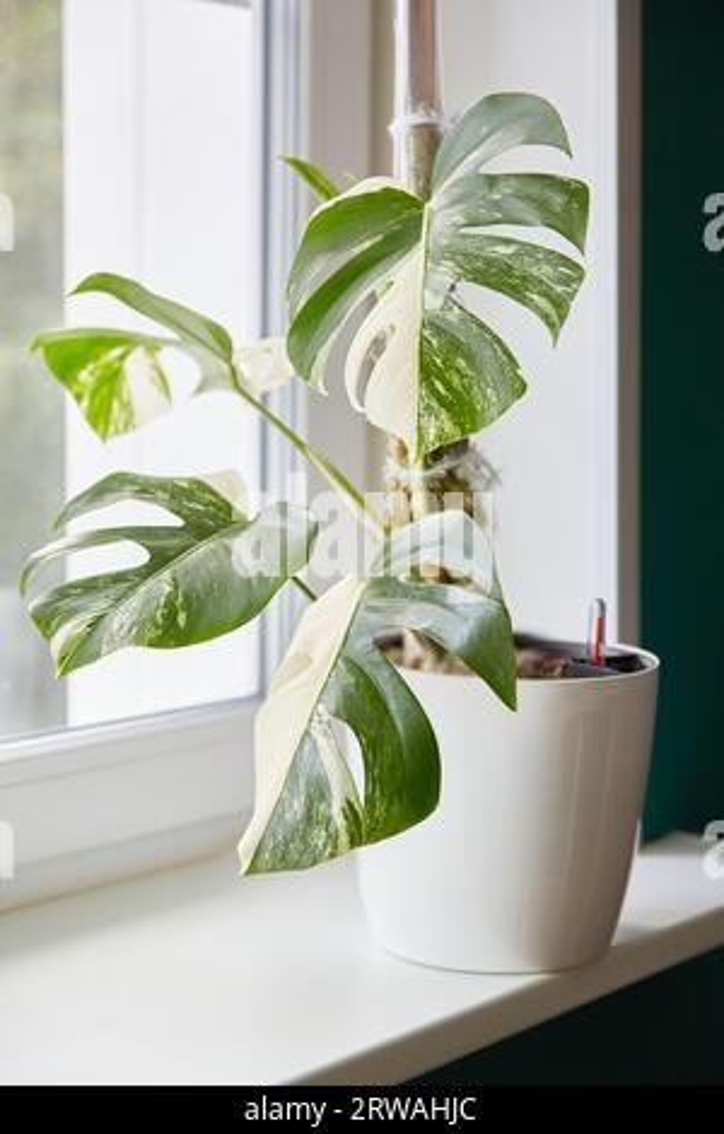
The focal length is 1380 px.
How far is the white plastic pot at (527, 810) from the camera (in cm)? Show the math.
Edges: (519, 680), (519, 975)
Physical size ≈ 19.5 cm
Apparent size = 975 - 680 = 295 px
Depth = focal length * physical size / apparent size = 1380 * 19.5 / 295 = 91.2 cm
